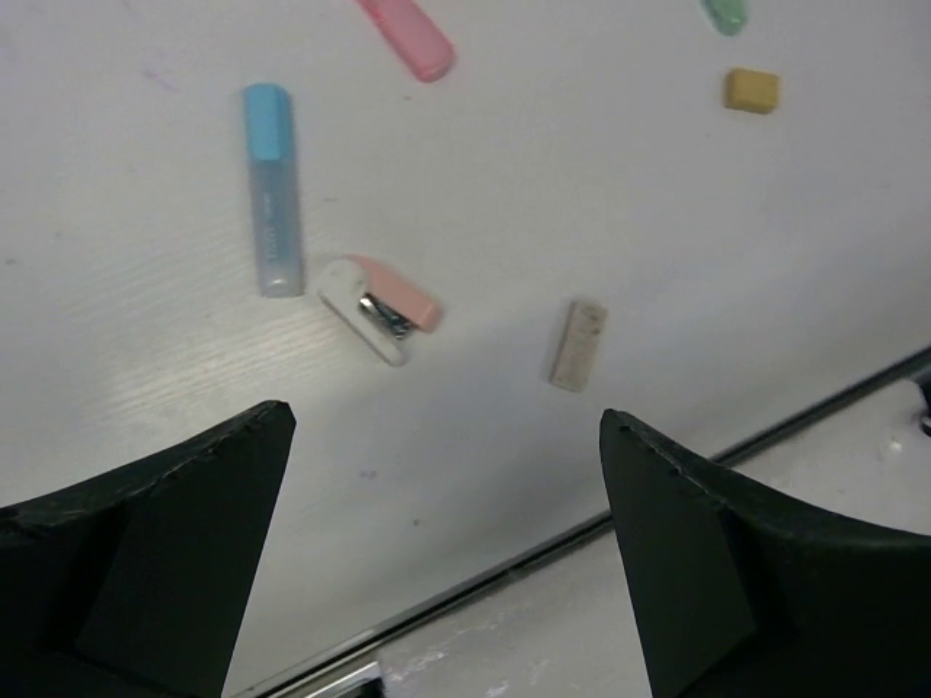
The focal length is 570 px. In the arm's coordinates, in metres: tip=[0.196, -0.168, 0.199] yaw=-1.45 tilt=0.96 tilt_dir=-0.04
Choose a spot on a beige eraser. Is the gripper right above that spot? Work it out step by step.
Beige eraser: at (751, 90)
Spot straight below the gripper: (387, 401)
Offset right in the image ≈ 0.231 m
Offset up in the image ≈ 0.202 m
Image right, in the arm's axes = (cos(yaw), sin(yaw)) = (cos(-1.45), sin(-1.45)) = (0.121, -0.993)
Image up, in the arm's axes = (-sin(yaw), cos(yaw)) = (0.993, 0.121)
Move = offset right × image right + offset up × image up = 0.231 × (0.121, -0.993) + 0.202 × (0.993, 0.121) = (0.229, -0.205) m
Goal = tip + move = (0.196, -0.168) + (0.229, -0.205) = (0.425, -0.373) m
Length of the move = √(0.229² + (-0.205)²) = 0.307 m
Lined up (within 0.02 m)? 0.307 ≥ 0.02, so no
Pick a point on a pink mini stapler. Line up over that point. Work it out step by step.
Pink mini stapler: at (383, 309)
Spot straight below the gripper: (387, 401)
Offset right in the image ≈ -0.005 m
Offset up in the image ≈ 0.051 m
Image right, in the arm's axes = (cos(yaw), sin(yaw)) = (cos(-1.45), sin(-1.45)) = (0.121, -0.993)
Image up, in the arm's axes = (-sin(yaw), cos(yaw)) = (0.993, 0.121)
Move = offset right × image right + offset up × image up = -0.005 × (0.121, -0.993) + 0.051 × (0.993, 0.121) = (0.050, 0.011) m
Goal = tip + move = (0.196, -0.168) + (0.050, 0.011) = (0.246, -0.157) m
Length of the move = √(0.050² + 0.011²) = 0.051 m
Lined up to begin with (within 0.02 m)? 0.051 ≥ 0.02, so no
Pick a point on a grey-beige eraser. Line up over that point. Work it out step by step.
Grey-beige eraser: at (586, 320)
Spot straight below the gripper: (387, 401)
Offset right in the image ≈ 0.118 m
Offset up in the image ≈ 0.049 m
Image right, in the arm's axes = (cos(yaw), sin(yaw)) = (cos(-1.45), sin(-1.45)) = (0.121, -0.993)
Image up, in the arm's axes = (-sin(yaw), cos(yaw)) = (0.993, 0.121)
Move = offset right × image right + offset up × image up = 0.118 × (0.121, -0.993) + 0.049 × (0.993, 0.121) = (0.063, -0.111) m
Goal = tip + move = (0.196, -0.168) + (0.063, -0.111) = (0.259, -0.279) m
Length of the move = √(0.063² + (-0.111)²) = 0.128 m
Lined up to begin with (within 0.02 m)? 0.128 ≥ 0.02, so no
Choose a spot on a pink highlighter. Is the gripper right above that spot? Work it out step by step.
Pink highlighter: at (402, 22)
Spot straight below the gripper: (387, 401)
Offset right in the image ≈ 0.003 m
Offset up in the image ≈ 0.217 m
Image right, in the arm's axes = (cos(yaw), sin(yaw)) = (cos(-1.45), sin(-1.45)) = (0.121, -0.993)
Image up, in the arm's axes = (-sin(yaw), cos(yaw)) = (0.993, 0.121)
Move = offset right × image right + offset up × image up = 0.003 × (0.121, -0.993) + 0.217 × (0.993, 0.121) = (0.216, 0.023) m
Goal = tip + move = (0.196, -0.168) + (0.216, 0.023) = (0.412, -0.145) m
Length of the move = √(0.216² + 0.023²) = 0.217 m
Lined up (within 0.02 m)? 0.217 ≥ 0.02, so no
